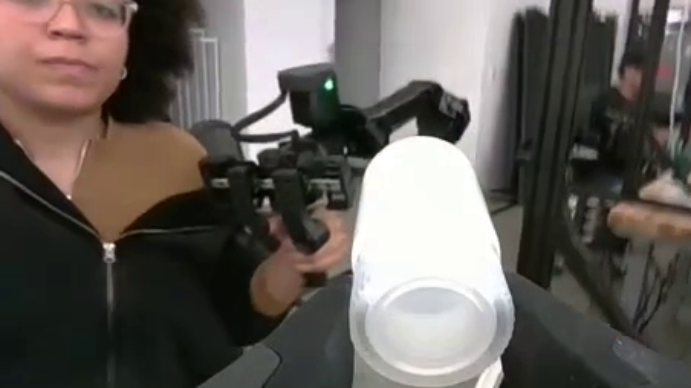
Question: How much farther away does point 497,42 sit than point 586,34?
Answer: 374.5 centimetres.

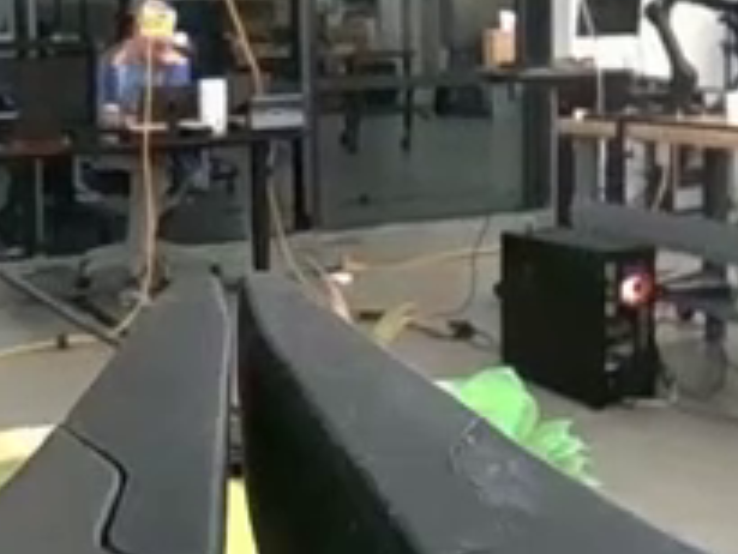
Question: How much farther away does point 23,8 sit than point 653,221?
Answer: 85.6 centimetres.

